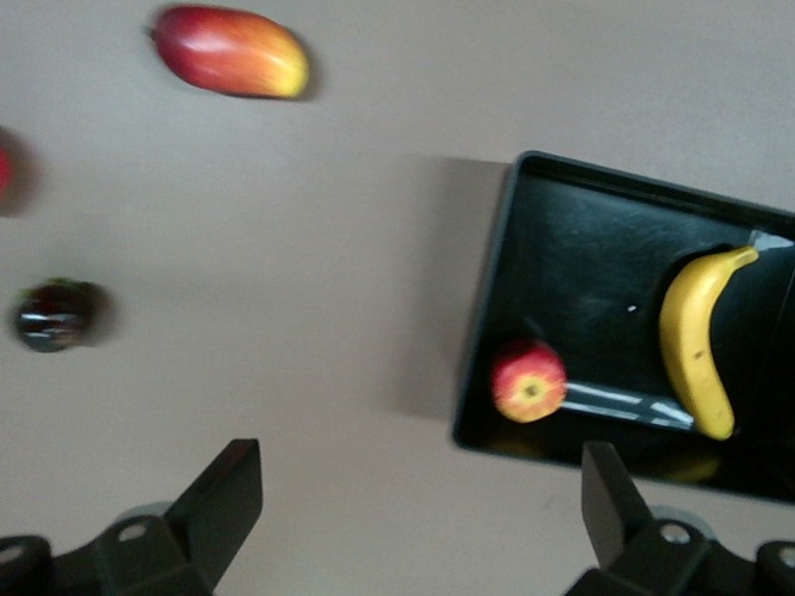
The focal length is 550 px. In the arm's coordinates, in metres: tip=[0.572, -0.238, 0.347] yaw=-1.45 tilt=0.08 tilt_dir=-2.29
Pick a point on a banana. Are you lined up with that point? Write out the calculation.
Banana: pixel (691, 299)
Going straight down, the gripper lands at: (423, 274)
Gap right in the picture ≈ 0.239 m
Gap up in the picture ≈ -0.023 m
Picture right, in the arm's axes = (cos(yaw), sin(yaw)) = (cos(-1.45), sin(-1.45)) = (0.121, -0.993)
Picture up, in the arm's axes = (-sin(yaw), cos(yaw)) = (0.993, 0.121)
Move = gap right × picture right + gap up × picture up = 0.239 × (0.121, -0.993) + (-0.023) × (0.993, 0.121) = (0.006, -0.240) m
Goal = tip + move = (0.572, -0.238) + (0.006, -0.240) = (0.578, -0.478) m
Length of the move = √(0.006² + (-0.240)²) = 0.240 m
Lined up (within 0.02 m)? 0.240 ≥ 0.02, so no
